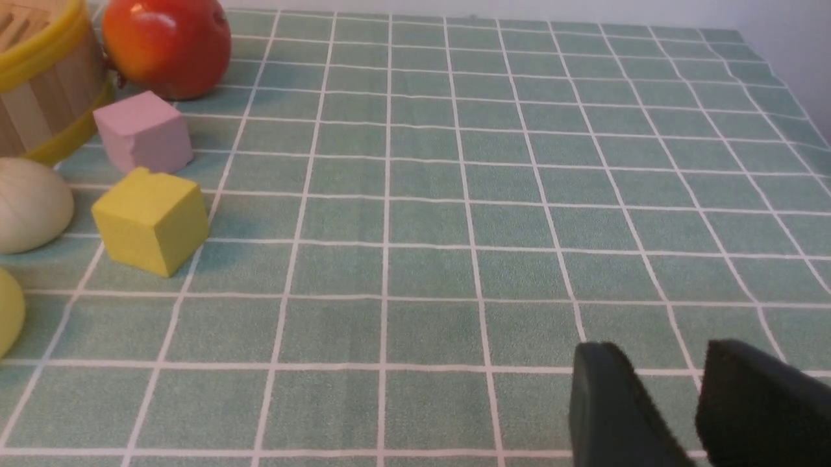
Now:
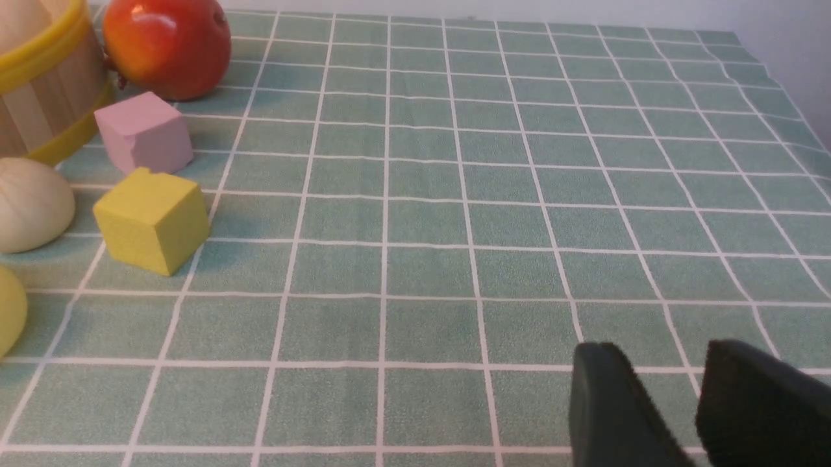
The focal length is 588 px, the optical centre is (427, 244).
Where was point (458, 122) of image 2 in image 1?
[460, 122]
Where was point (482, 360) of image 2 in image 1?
[484, 363]
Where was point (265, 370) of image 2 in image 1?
[264, 372]
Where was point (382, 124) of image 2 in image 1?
[383, 124]
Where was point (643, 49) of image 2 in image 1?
[646, 48]
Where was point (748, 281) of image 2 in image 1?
[752, 282]
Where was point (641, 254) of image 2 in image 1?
[644, 255]
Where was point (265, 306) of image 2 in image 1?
[265, 307]
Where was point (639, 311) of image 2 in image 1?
[643, 312]
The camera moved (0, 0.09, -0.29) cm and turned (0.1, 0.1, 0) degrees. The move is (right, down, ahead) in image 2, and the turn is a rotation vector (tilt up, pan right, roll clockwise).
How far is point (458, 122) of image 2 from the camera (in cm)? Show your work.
Match in image 1: (460, 122)
Lens distortion: small
With the camera's turn undone = (460, 122) rotated by (-0.1, -0.1, 0) degrees = (459, 123)
Parallax in x = 459 - 458 = 1 px, too small to triangulate
Estimated depth ≈ 41.4 cm
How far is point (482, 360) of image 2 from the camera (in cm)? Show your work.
Match in image 1: (484, 363)
Lens distortion: small
With the camera's turn undone = (484, 363) rotated by (-0.1, -0.1, 0) degrees = (483, 364)
Parallax in y = 364 - 360 = 4 px, too small to triangulate
Estimated depth ≈ 27.0 cm
